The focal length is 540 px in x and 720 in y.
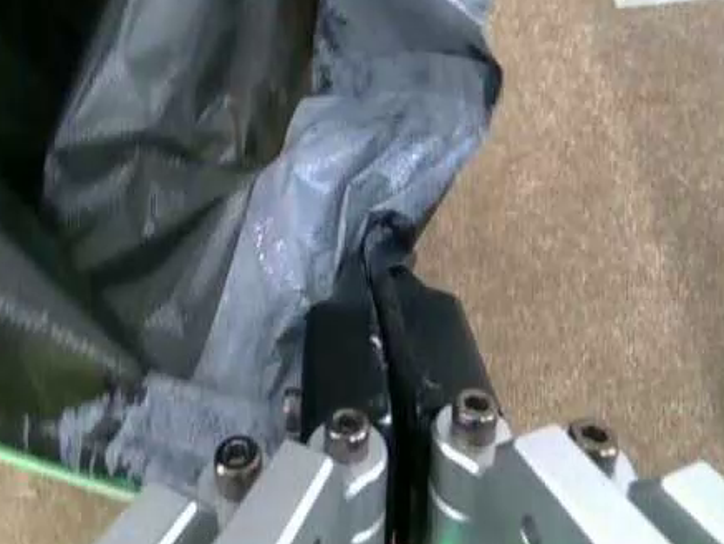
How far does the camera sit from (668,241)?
1.456ft

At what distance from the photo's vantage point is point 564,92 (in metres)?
0.490

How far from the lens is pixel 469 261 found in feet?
1.418

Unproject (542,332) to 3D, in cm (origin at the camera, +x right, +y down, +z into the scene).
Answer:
(13.4, 3.4, 41.4)

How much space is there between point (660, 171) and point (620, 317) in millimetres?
112

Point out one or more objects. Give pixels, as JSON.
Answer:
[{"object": "bag", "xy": [289, 209]}]

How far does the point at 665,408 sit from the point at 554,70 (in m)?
0.234

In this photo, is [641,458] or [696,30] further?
[696,30]

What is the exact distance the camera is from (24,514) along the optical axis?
13.84 inches

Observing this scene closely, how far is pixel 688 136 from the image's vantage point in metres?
0.479

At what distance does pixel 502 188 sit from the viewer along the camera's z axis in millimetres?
456

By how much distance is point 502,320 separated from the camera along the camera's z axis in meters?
0.416

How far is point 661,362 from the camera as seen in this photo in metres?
0.409

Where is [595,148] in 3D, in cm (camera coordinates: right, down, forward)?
(19.5, -7.8, 47.2)

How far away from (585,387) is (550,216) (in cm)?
10.8

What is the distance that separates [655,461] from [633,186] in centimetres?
17.0

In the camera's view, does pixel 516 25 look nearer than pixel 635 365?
No

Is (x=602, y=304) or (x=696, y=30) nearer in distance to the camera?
(x=602, y=304)
